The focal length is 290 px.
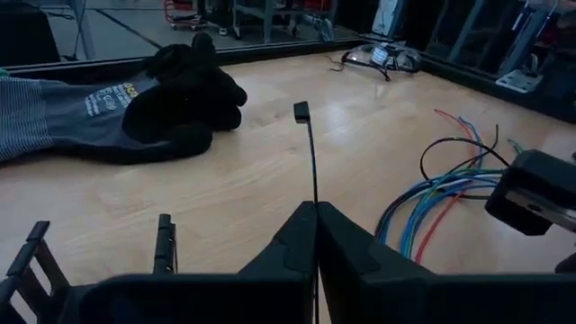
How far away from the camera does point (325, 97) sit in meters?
0.386

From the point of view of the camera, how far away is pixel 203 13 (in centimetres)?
354.8

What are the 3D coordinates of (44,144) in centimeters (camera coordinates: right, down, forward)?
(-17.1, -1.4, 20.1)

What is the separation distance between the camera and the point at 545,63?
1.560ft

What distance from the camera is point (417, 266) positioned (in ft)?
0.202

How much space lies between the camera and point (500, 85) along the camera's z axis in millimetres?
499

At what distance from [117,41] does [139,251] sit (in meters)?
3.247

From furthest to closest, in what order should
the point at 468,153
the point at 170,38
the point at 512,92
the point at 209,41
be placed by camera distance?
1. the point at 170,38
2. the point at 512,92
3. the point at 468,153
4. the point at 209,41

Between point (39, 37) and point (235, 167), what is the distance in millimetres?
1734

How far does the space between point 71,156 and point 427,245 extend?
26.5 cm

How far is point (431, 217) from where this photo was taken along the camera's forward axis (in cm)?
22.3

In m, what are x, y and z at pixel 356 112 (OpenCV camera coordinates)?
(0.083, -0.064, 0.363)

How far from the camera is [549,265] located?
200 mm

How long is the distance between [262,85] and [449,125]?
0.820 ft

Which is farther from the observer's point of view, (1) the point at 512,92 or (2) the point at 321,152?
(1) the point at 512,92

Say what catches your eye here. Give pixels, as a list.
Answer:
- thin black plastic ziptie [311, 154]

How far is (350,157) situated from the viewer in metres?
0.275

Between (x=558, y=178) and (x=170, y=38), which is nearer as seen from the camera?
(x=558, y=178)
